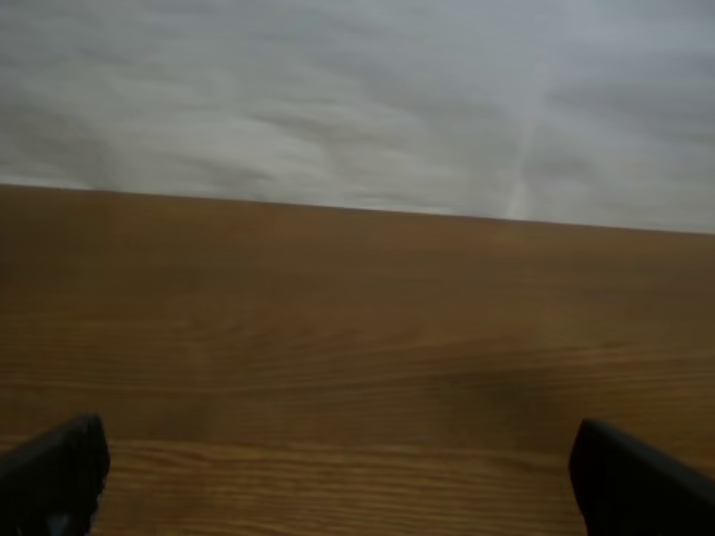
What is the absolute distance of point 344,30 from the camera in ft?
1.79

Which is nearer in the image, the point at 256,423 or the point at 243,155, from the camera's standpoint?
the point at 256,423

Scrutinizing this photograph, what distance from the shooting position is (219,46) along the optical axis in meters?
0.55

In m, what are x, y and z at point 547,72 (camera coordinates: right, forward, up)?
(0.223, 0.579, 0.231)

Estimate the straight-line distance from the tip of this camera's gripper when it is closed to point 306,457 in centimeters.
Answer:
22.7

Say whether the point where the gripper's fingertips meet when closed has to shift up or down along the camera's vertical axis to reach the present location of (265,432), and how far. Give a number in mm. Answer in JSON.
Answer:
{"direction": "down", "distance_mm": 74}

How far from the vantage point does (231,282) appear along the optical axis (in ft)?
1.53

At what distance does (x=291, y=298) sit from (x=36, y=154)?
414mm

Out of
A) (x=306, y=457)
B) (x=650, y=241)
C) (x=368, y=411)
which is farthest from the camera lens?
(x=650, y=241)

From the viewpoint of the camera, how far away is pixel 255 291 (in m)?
0.46

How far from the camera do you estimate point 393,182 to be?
63.9 cm

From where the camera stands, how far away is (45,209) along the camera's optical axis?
564 millimetres

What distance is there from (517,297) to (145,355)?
356 millimetres

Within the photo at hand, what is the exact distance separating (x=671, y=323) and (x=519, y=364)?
192 millimetres

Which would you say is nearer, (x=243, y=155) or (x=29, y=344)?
(x=29, y=344)

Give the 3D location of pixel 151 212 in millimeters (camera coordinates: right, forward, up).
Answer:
(-255, 584, 69)

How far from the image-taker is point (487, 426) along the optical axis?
34.2 cm

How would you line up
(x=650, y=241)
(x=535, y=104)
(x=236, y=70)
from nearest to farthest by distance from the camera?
(x=236, y=70), (x=535, y=104), (x=650, y=241)

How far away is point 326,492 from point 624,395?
25.1 cm

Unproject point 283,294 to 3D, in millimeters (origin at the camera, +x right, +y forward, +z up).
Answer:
(-71, 458, -25)

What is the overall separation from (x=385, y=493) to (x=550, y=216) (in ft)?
1.65

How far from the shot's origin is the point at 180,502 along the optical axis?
0.27 metres

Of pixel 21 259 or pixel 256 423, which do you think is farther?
pixel 21 259

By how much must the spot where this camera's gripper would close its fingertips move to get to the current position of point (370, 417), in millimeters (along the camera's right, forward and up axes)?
(13, 243, -69)

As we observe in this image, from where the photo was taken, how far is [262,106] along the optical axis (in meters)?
0.58

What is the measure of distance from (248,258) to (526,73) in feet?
1.28

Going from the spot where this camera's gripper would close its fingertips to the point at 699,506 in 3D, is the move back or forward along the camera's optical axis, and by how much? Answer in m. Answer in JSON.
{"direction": "back", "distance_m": 0.030}
